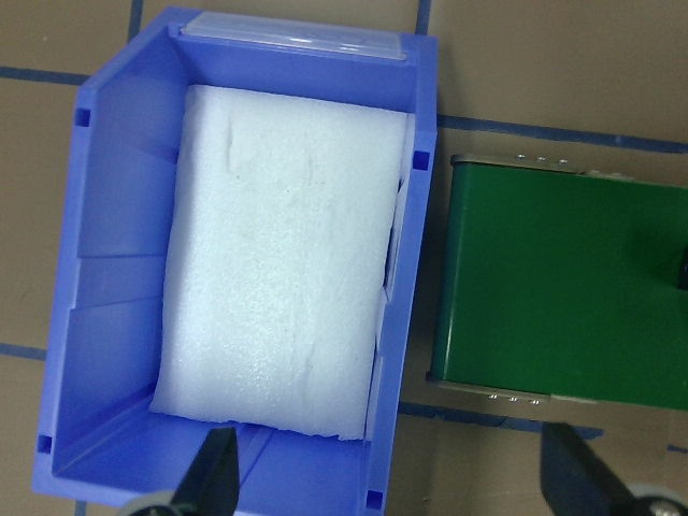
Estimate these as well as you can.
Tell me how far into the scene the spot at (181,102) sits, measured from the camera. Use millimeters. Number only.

382

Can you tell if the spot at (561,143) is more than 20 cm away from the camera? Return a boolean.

true

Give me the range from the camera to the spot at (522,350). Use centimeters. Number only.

33.2

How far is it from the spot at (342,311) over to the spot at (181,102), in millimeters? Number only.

202

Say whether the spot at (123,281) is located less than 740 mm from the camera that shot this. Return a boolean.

true

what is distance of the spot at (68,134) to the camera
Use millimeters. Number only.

423

